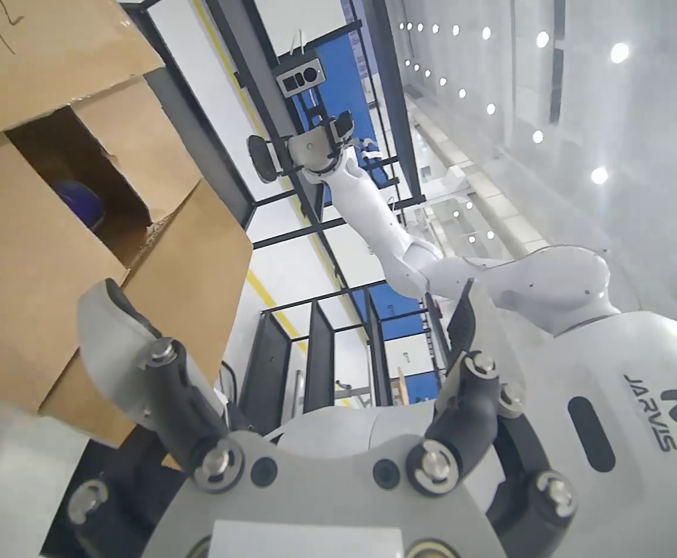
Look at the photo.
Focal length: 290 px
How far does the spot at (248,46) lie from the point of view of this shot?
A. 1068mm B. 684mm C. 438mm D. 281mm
B
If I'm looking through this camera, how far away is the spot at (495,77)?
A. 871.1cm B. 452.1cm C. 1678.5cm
B
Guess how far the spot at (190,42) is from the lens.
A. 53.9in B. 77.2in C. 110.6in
B
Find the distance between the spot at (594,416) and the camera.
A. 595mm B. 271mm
B
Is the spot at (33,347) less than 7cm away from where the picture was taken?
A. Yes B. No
B
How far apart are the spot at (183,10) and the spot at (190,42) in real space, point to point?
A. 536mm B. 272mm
B
